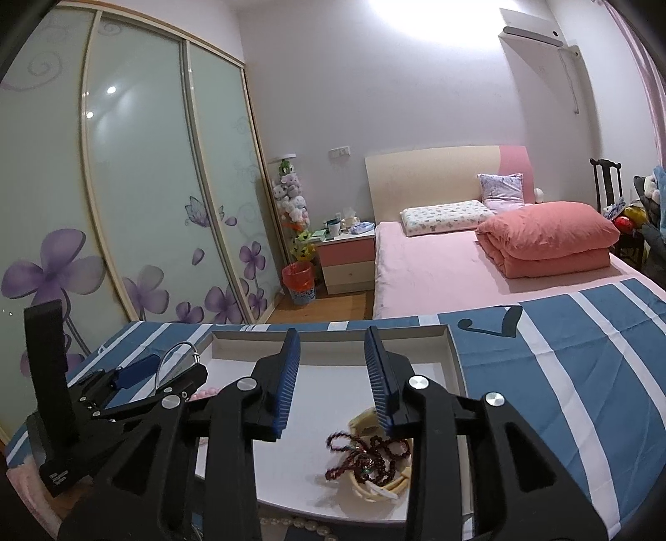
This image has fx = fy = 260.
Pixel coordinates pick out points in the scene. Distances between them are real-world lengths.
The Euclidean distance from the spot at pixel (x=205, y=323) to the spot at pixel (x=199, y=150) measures 1.03 m.
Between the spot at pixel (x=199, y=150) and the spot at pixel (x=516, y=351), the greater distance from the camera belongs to the spot at pixel (x=199, y=150).
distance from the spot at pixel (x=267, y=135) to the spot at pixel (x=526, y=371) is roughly 2.38 m
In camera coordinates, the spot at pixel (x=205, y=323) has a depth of 1.30 m.
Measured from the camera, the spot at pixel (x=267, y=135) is 2.02 m away.
